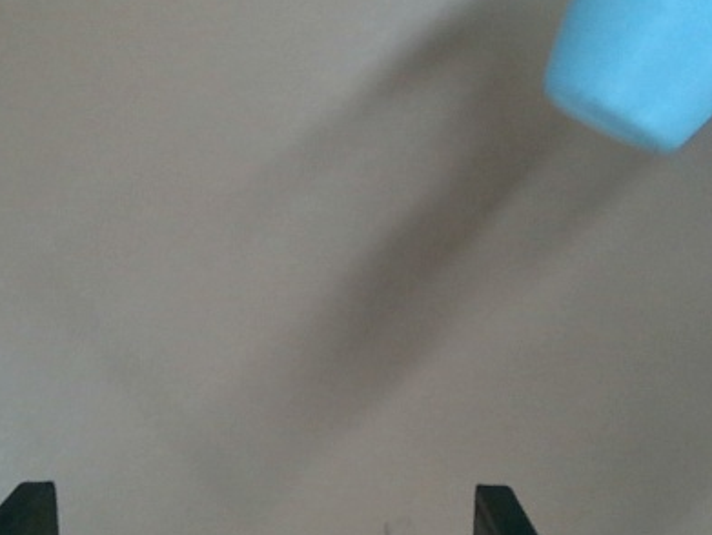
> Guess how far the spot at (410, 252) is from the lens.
621 millimeters
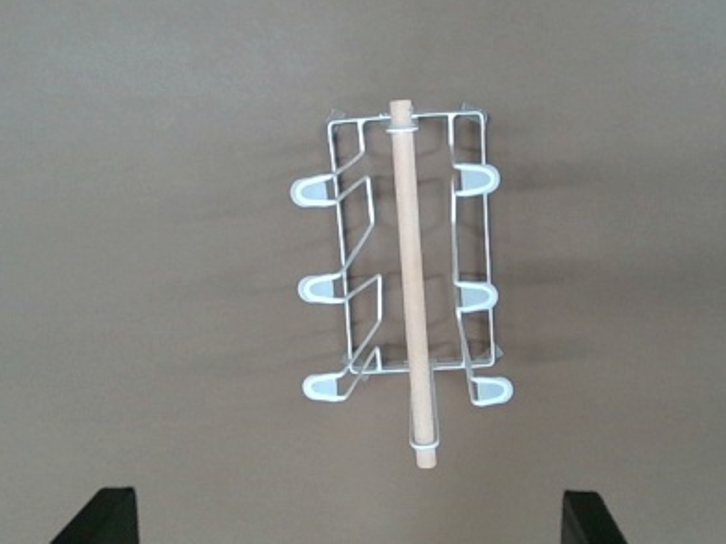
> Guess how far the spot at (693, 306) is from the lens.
635 millimeters
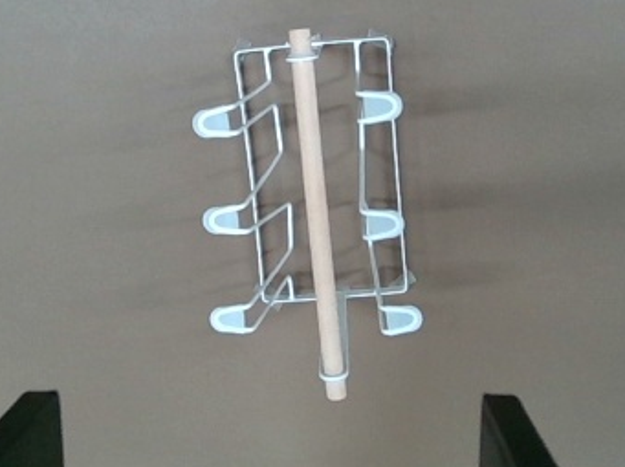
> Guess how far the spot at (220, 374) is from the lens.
693 millimeters
